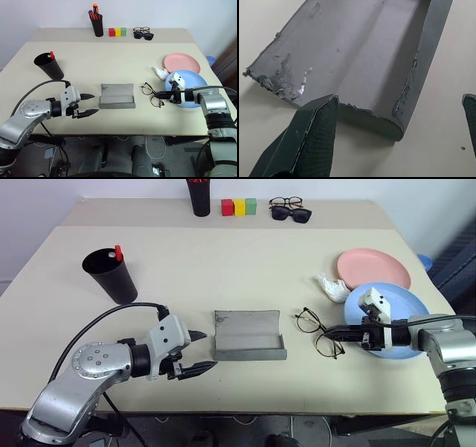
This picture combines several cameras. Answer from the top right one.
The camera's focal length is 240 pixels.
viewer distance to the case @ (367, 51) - 21.2 cm.
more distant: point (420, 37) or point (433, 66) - Point (433, 66).
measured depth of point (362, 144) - 16.2 cm.
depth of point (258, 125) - 18.6 cm.
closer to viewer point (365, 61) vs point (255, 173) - Point (255, 173).
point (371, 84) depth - 19.2 cm.
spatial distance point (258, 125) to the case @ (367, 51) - 10.6 cm.
